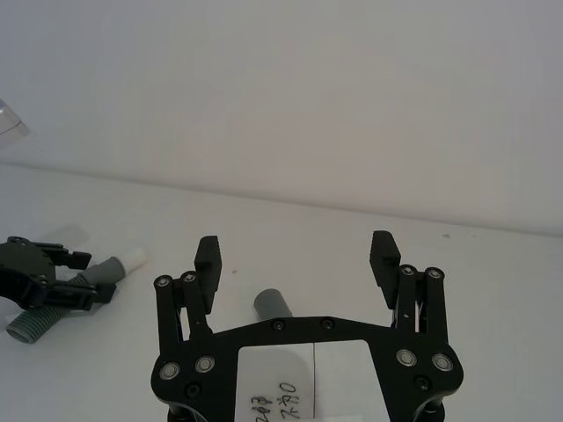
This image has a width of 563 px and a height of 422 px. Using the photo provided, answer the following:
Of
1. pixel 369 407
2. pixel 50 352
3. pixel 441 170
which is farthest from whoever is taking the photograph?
pixel 441 170

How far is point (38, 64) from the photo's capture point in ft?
1.502

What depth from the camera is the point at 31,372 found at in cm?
26.7

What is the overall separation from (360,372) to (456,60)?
0.375 meters

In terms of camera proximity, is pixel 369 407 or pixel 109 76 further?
pixel 109 76

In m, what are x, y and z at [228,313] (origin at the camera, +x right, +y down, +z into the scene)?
(-0.052, 0.097, 0.327)

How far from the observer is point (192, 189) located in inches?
20.32

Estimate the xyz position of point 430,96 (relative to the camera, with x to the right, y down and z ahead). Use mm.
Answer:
(169, -131, 393)

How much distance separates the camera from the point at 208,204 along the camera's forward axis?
0.479 m

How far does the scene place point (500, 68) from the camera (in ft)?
1.195

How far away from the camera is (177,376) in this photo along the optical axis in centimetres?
10.3

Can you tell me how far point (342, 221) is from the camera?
46.4 cm

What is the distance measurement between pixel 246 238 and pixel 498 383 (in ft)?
0.924

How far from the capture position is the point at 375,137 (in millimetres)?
432

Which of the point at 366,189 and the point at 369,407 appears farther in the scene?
the point at 366,189

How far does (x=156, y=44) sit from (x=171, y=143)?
130 millimetres

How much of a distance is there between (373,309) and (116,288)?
0.843 feet

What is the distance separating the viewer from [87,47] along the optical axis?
0.433 meters

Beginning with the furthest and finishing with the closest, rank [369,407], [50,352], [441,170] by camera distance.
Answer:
[441,170], [50,352], [369,407]

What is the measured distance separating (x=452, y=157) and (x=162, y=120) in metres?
0.384

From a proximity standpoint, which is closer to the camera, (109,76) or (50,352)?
(50,352)

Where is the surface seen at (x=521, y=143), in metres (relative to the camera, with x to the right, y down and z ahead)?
(0.278, -0.079, 0.400)

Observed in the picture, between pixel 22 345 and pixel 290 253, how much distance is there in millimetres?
262
